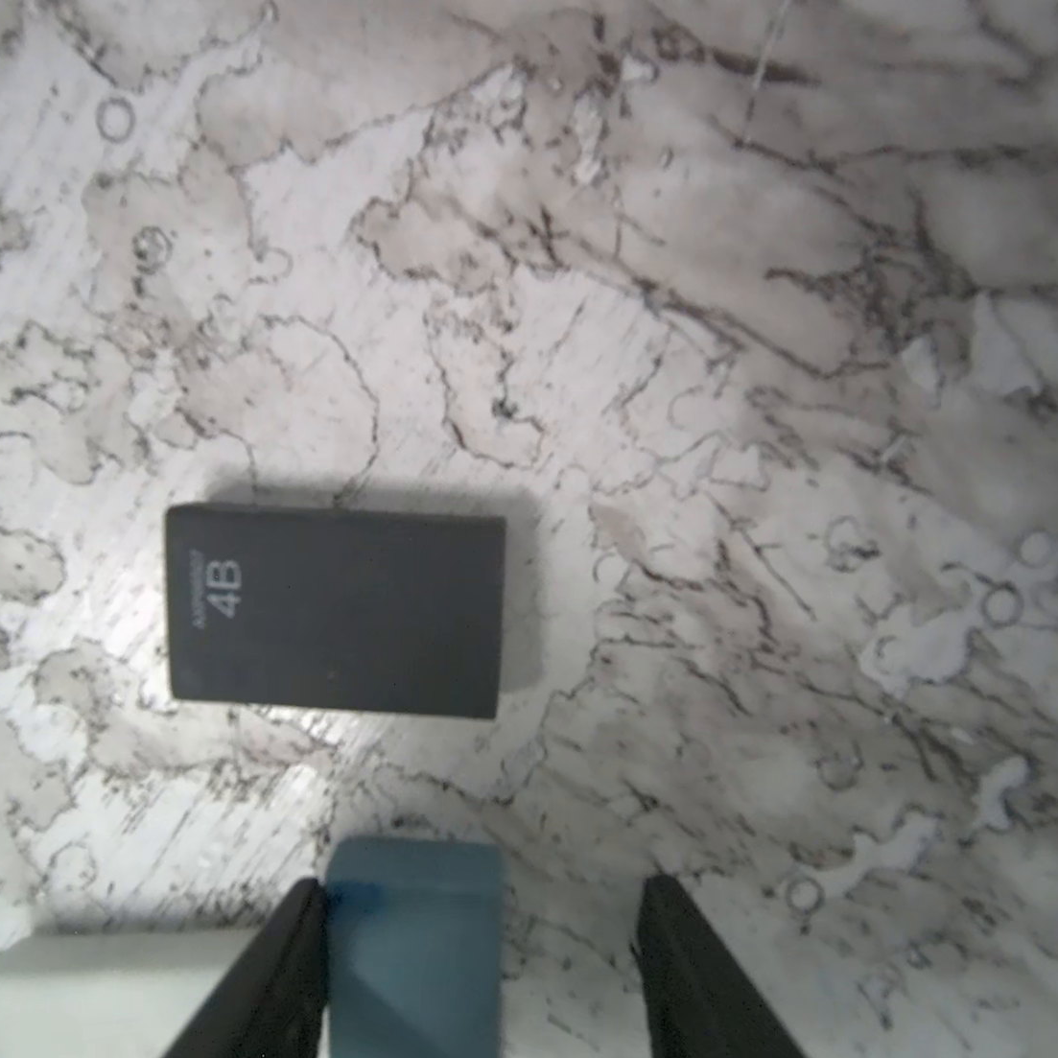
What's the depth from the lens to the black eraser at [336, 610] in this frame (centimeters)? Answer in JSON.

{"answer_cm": 8.9}

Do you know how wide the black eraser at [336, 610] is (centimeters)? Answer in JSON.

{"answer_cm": 2.7}

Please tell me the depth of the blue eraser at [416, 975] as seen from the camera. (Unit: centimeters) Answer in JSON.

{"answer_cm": 8.8}

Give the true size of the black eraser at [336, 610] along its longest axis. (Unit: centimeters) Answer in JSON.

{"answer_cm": 4.6}

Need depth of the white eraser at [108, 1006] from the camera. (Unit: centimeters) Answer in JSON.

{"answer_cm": 9.9}

